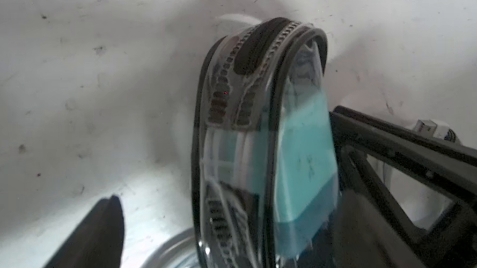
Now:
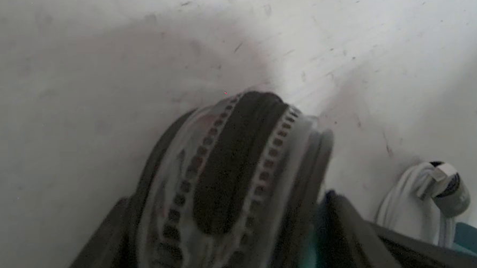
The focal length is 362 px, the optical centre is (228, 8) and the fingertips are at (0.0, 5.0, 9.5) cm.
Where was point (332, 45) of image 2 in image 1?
[332, 12]
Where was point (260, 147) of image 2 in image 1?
[274, 36]
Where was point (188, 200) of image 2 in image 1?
[231, 64]
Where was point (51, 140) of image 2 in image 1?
[143, 30]
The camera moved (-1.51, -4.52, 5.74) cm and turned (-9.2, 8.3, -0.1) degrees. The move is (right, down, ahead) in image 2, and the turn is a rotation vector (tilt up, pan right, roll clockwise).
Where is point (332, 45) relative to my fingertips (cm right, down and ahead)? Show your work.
Match in image 1: (332, 12)
Lens distortion: small
Without the rotation = (332, 12) rotated by (9.2, -8.3, 0.1) degrees = (278, -46)
Disparity in y = -46 − 45 = -91 px
Pixels from centre = -46 − 8 = -54 px
Depth = (focal length × move down − pixels from centre × move ahead) ÷ disparity = (362 × (-4.52) − (-54) × 5.74) ÷ (-91) = (-1636.24 − (-309.96)) ÷ (-91) = -1326.28 ÷ (-91) = 14.6 cm
Right of the camera = (x − centre x) × depth ÷ focal length = (332 − 228) × 14.6 ÷ 362 = 4.2 cm
Down from the camera = (y − centre y) × depth ÷ focal length = (45 − 8) × 14.6 ÷ 362 = 1.5 cm
From the fingertips = (right, down, depth) − fingertips = (4.2, 1.5, 14.6) − (0.0, 5.0, 9.5) = (4.2, -3.5, 5.1) cm
Would the fingertips close on that exact spot? no
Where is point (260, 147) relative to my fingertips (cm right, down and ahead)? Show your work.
Match in image 1: (274, 36)
Lens distortion: small
Without the rotation = (274, 36) rotated by (9.2, -8.3, 0.1) degrees = (221, -22)
Disparity in y = -22 − 147 = -169 px
Pixels from centre = -22 − 8 = -30 px
Depth = (focal length × move down − pixels from centre × move ahead) ÷ disparity = (362 × (-4.52) − (-30) × 5.74) ÷ (-169) = (-1636.24 − (-172.2)) ÷ (-169) = -1464.04 ÷ (-169) = 8.7 cm
Right of the camera ≈ 0.8 cm
Down from the camera ≈ 3.1 cm
From the fingertips = (right, down, depth) − fingertips = (0.8, 3.1, 8.7) − (0.0, 5.0, 9.5) = (0.8, -1.9, -0.8) cm
Would the fingertips close on that exact spot? no
